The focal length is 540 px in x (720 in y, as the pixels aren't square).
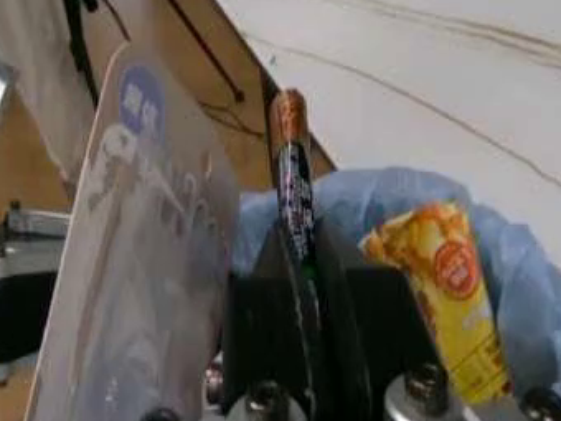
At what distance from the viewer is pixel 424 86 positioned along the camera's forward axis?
1.422ft

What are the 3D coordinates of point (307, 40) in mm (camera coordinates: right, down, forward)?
(26, -121, 521)

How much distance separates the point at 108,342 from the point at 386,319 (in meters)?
0.081

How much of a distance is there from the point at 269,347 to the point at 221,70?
1928 mm

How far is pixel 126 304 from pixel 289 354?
70mm

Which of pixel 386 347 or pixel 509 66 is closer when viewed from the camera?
pixel 386 347

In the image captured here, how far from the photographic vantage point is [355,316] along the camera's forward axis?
0.337 feet

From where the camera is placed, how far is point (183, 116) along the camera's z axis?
181mm

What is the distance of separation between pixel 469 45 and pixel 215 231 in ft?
1.056

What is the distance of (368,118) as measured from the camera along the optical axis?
0.434 m

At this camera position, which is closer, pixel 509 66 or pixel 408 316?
pixel 408 316

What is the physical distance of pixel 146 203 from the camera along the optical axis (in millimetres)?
163

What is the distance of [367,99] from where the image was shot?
447 millimetres

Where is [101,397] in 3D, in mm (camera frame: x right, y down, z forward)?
(-49, 38, 140)

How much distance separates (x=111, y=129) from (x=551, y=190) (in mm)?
291

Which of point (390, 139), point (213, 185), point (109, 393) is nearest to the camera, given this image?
point (109, 393)

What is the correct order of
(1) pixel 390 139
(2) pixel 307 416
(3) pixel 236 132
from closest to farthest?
(2) pixel 307 416 < (1) pixel 390 139 < (3) pixel 236 132

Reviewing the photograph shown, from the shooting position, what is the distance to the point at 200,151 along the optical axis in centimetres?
19.1

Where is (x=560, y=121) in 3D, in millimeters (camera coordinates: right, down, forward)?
(189, -45, 373)

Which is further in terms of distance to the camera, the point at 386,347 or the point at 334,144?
the point at 334,144

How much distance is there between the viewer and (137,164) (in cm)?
16.0

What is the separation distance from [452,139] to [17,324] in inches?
12.01

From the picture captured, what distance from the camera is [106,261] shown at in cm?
14.6
